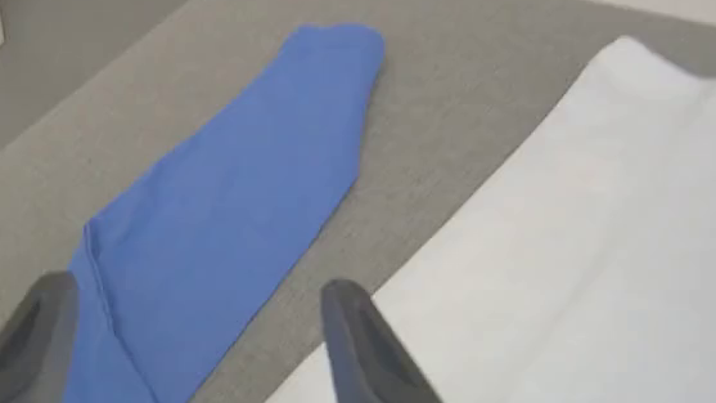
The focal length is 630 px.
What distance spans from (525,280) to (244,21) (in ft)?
0.953

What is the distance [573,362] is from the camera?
0.818 feet

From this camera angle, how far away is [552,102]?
349mm

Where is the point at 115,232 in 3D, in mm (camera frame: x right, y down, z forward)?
(-130, 16, 330)

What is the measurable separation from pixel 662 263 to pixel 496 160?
0.082m

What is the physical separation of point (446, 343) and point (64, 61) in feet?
4.170

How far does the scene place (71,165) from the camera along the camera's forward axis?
0.383 meters

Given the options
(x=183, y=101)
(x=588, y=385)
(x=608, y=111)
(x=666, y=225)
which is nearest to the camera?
(x=588, y=385)

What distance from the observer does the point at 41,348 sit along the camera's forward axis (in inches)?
3.16

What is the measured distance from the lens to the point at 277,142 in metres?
0.355

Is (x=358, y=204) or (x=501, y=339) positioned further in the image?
(x=358, y=204)

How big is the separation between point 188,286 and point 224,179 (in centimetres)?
7.2

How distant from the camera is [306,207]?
31.8cm

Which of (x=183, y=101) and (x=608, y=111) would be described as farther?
(x=183, y=101)

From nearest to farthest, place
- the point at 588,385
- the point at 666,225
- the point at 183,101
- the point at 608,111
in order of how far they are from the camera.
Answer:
1. the point at 588,385
2. the point at 666,225
3. the point at 608,111
4. the point at 183,101

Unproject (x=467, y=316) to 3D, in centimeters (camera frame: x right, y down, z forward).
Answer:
(4.1, 4.5, 26.6)

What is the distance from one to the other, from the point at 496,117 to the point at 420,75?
5.7cm

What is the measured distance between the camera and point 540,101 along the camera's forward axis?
0.351 m

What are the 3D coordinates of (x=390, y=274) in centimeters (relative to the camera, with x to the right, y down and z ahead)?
(1.3, 3.2, 28.5)

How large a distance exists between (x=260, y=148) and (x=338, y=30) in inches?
3.79

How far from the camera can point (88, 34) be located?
1.324 m

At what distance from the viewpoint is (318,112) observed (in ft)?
1.195
